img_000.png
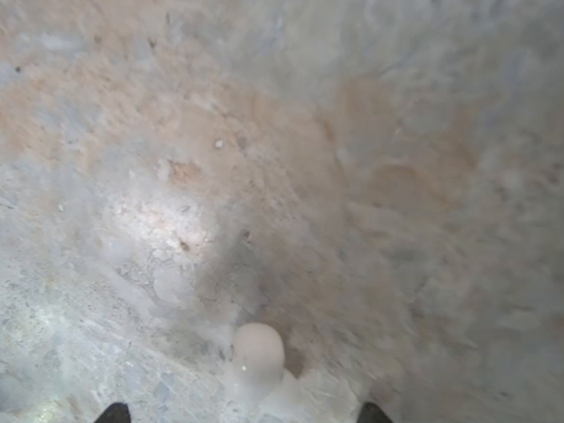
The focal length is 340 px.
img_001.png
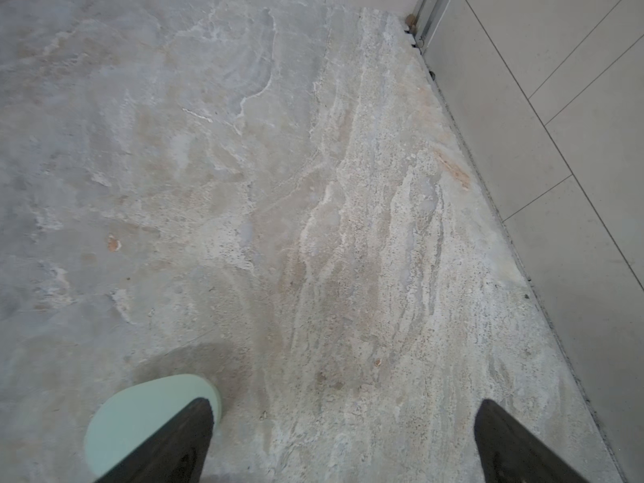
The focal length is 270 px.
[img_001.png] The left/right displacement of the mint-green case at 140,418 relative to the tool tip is 11.0 cm left.
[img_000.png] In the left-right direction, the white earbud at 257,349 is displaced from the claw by 0.5 cm right.
